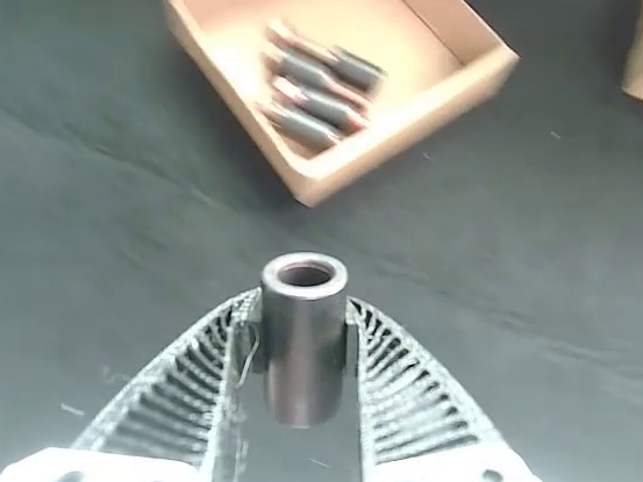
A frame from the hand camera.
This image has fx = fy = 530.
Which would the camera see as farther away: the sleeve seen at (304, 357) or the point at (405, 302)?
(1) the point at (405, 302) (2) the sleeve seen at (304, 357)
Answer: 1
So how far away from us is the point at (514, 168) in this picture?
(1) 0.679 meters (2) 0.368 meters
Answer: 2
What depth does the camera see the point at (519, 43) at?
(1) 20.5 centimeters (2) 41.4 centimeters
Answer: 2
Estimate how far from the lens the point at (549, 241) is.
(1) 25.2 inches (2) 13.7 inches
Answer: 2
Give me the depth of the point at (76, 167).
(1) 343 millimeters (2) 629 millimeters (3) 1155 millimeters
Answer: 1
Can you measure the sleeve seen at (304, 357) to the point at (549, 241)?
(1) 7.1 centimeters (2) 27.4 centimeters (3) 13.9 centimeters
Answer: 2
